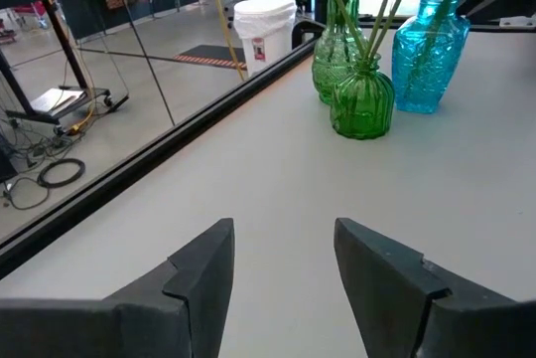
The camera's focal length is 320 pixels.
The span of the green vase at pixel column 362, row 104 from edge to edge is 62 millimetres.
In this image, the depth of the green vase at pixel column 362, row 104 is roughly 338 millimetres.
